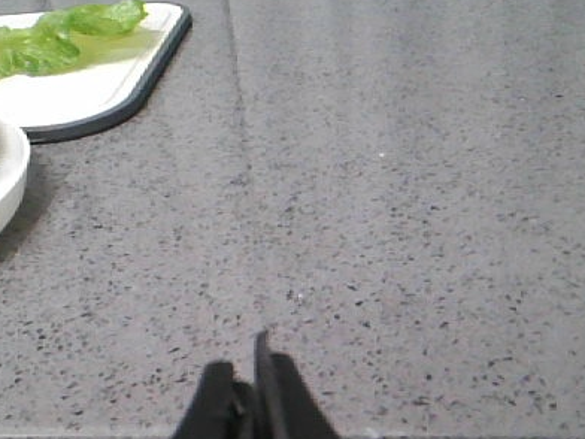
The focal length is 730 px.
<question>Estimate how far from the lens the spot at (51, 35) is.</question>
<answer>46.0 cm</answer>
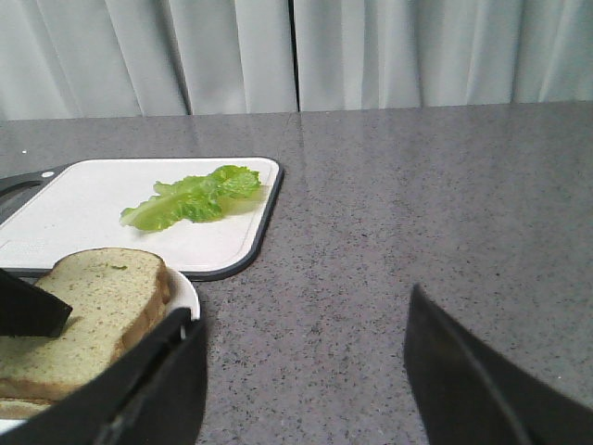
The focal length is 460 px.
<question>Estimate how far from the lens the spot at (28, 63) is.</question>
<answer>79.5 cm</answer>
